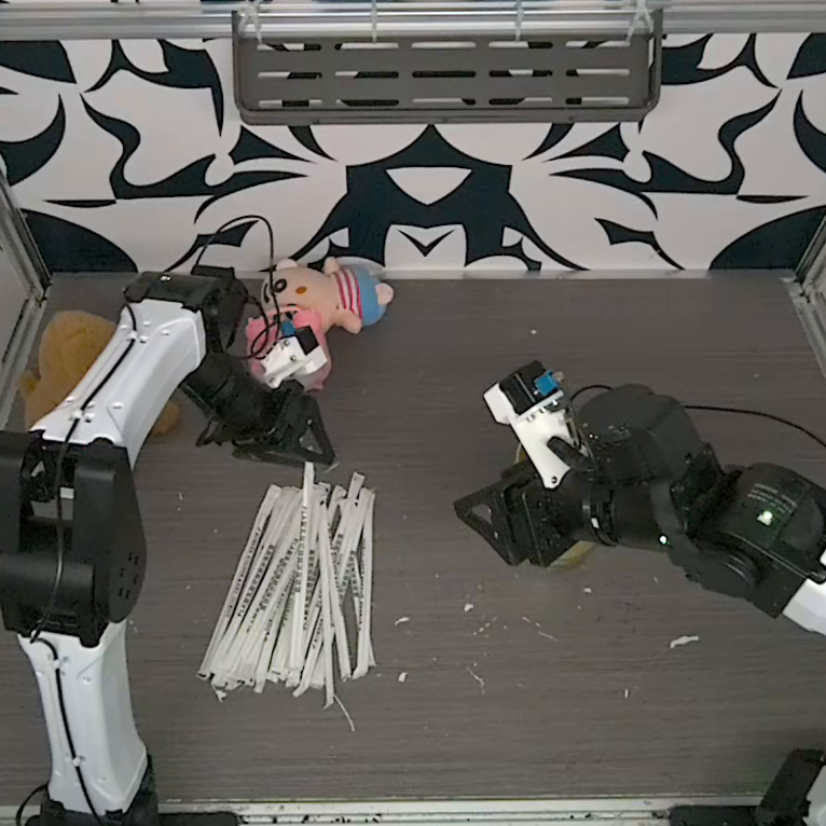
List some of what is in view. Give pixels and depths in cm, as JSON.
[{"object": "eleventh wrapped white straw", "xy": [365, 657], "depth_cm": 86.6}]
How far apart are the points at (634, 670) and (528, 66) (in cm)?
71.3
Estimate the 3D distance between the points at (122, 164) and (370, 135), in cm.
34.4
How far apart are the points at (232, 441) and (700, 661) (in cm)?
55.1
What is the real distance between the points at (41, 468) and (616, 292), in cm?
90.2
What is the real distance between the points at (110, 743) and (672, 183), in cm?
97.2
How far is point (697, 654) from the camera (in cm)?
88.3
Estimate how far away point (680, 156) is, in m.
1.126
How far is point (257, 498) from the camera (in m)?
0.989
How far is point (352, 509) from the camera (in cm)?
97.5
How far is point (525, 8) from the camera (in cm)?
93.2
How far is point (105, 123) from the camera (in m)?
1.071
